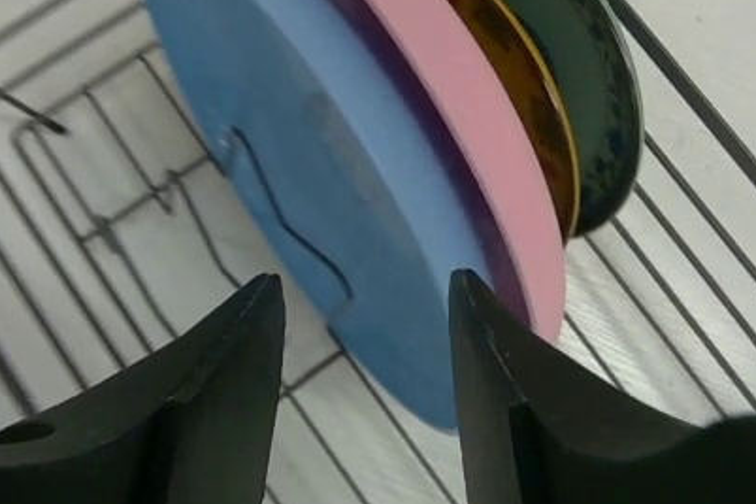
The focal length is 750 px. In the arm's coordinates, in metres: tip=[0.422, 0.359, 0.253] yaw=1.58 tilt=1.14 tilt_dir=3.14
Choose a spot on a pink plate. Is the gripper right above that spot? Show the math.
Pink plate: pixel (436, 93)
Where the gripper would land: (369, 349)
Gap right in the image ≈ 0.015 m
Gap up in the image ≈ 0.041 m
Image right, in the arm's axes = (cos(yaw), sin(yaw)) = (cos(1.58), sin(1.58)) = (-0.009, 1.000)
Image up, in the arm's axes = (-sin(yaw), cos(yaw)) = (-1.000, -0.009)
Move = gap right × image right + gap up × image up = 0.015 × (-0.009, 1.000) + 0.041 × (-1.000, -0.009) = (-0.041, 0.015) m
Goal = tip + move = (0.422, 0.359) + (-0.041, 0.015) = (0.381, 0.374) m
Length of the move = √((-0.041)² + 0.015²) = 0.044 m
Lined up (within 0.02 m)? 0.044 ≥ 0.02, so no
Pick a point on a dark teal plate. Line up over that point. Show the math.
Dark teal plate: pixel (558, 16)
Where the gripper would land: (369, 349)
Gap right in the image ≈ 0.063 m
Gap up in the image ≈ 0.098 m
Image right, in the arm's axes = (cos(yaw), sin(yaw)) = (cos(1.58), sin(1.58)) = (-0.009, 1.000)
Image up, in the arm's axes = (-sin(yaw), cos(yaw)) = (-1.000, -0.009)
Move = gap right × image right + gap up × image up = 0.063 × (-0.009, 1.000) + 0.098 × (-1.000, -0.009) = (-0.099, 0.062) m
Goal = tip + move = (0.422, 0.359) + (-0.099, 0.062) = (0.323, 0.421) m
Length of the move = √((-0.099)² + 0.062²) = 0.117 m
Lined up to begin with (within 0.02 m)? 0.117 ≥ 0.02, so no
